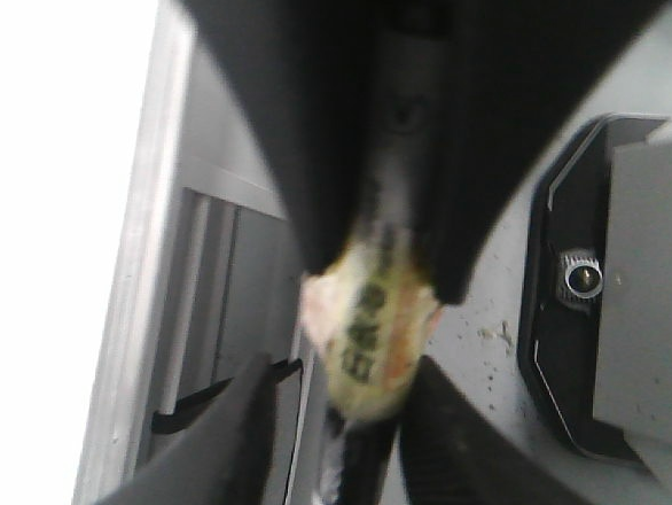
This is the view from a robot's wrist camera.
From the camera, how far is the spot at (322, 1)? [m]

I'd estimate 0.059 meters.

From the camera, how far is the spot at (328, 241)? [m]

I'd estimate 0.085 meters.

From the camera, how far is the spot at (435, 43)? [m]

I'd estimate 0.071 meters.

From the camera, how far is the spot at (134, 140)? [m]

I'd estimate 0.242 meters.

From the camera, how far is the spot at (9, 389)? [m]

I'd estimate 0.225 meters.

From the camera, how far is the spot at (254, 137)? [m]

I'd estimate 0.072 meters.

